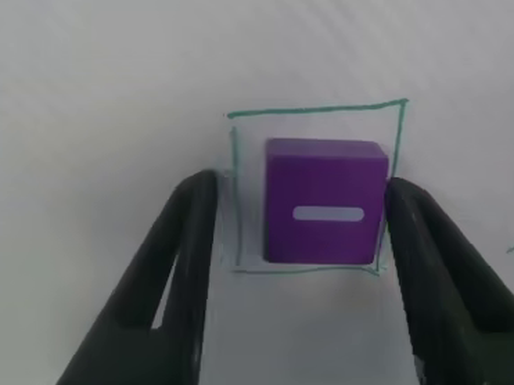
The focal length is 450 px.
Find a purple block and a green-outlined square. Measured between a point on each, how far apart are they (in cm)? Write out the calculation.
Purple block: pixel (326, 172), depth ~ 12.0 cm
Green-outlined square: pixel (399, 103), depth ~ 11.6 cm
Gap across the image ~ 2.6 cm
Depth gap = 12.0 - 11.6 = 0.4 cm
Distance = sqrt(gap across the image**2 + depth gap**2) = sqrt(2.6**2 + 0.4**2) = 2.6 cm
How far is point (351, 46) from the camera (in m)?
0.11
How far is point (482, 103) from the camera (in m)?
0.12
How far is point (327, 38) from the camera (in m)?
0.11
